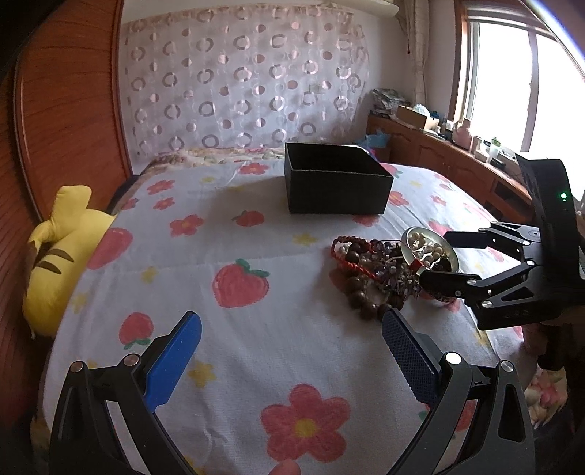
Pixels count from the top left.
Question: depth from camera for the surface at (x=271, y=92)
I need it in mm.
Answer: 1672

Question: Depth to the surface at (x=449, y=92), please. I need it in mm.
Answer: 1268

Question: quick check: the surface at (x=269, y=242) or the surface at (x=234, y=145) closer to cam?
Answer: surface at (x=269, y=242)

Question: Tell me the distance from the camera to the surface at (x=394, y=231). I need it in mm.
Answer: 258

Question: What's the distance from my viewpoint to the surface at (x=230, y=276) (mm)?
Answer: 194

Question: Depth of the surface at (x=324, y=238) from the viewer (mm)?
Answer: 241

